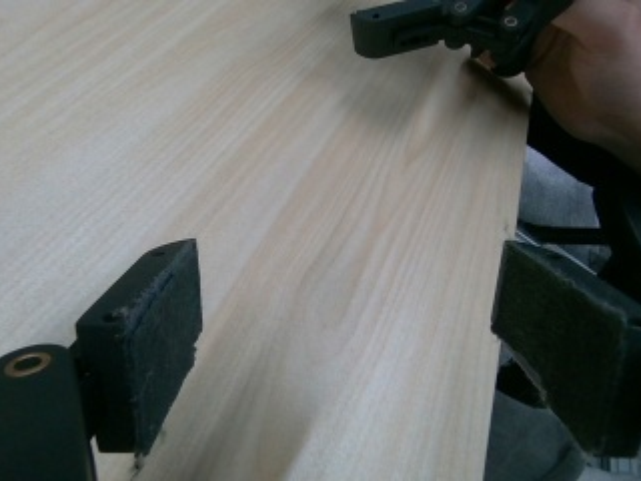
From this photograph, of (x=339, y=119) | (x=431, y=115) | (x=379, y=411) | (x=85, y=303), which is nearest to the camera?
(x=85, y=303)

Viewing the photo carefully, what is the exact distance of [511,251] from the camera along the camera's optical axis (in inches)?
3.71

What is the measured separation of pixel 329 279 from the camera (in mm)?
164

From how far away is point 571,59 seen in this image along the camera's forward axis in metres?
0.26

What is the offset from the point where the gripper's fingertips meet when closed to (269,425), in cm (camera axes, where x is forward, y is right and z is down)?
(1.4, -2.2, 4.7)

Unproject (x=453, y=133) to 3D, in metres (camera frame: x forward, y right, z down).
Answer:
(0.254, 0.077, -0.062)

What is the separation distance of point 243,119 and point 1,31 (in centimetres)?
9.5

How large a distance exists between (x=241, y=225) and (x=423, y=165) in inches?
4.36

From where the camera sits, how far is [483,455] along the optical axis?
0.501 feet

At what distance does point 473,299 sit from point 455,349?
0.03m

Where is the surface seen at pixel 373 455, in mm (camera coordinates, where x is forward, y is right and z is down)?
(136, 17, 68)

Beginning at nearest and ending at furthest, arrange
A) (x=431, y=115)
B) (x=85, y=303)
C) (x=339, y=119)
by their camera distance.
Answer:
(x=85, y=303) < (x=339, y=119) < (x=431, y=115)

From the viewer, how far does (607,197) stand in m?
0.29

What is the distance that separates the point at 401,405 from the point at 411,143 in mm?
138

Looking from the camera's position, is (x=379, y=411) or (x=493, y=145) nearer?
(x=379, y=411)

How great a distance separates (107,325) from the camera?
0.07 metres

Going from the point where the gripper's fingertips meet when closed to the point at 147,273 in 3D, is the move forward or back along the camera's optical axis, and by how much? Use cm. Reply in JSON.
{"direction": "back", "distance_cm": 3.3}

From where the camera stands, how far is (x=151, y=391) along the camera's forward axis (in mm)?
73

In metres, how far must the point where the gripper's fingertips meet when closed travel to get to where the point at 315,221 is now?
0.06

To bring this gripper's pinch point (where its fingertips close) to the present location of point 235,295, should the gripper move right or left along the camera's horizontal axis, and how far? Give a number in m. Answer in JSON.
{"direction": "left", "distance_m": 0.035}

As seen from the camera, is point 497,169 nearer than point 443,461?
No

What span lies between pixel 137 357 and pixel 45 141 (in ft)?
0.37

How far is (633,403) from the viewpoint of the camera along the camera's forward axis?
0.229ft

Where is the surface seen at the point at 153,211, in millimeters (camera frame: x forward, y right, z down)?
(148, -57, -10)

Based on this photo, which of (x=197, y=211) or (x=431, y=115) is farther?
(x=431, y=115)

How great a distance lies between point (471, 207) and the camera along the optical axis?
22.5 cm

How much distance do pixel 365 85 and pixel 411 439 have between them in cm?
18.1
